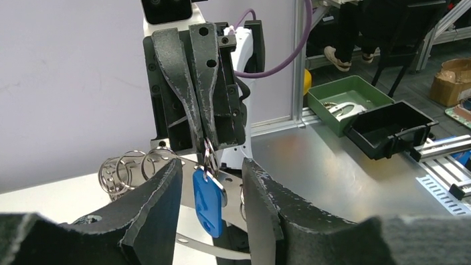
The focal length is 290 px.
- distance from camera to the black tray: 80.7 cm
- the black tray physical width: 13.2 cm
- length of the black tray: 18.7 cm
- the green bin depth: 97.6 cm
